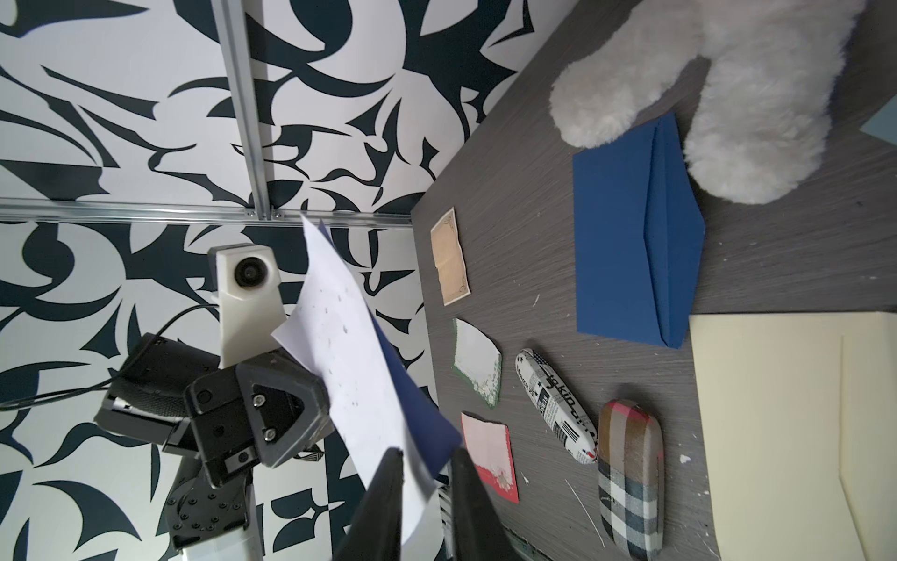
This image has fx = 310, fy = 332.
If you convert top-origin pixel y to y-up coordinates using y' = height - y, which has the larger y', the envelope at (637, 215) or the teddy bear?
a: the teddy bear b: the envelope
a
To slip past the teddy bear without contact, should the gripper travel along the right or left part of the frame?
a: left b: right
a
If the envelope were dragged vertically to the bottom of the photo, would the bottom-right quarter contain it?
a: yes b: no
a
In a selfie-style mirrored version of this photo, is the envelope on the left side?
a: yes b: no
a
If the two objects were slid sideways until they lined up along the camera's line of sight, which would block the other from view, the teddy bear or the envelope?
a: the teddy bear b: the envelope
a
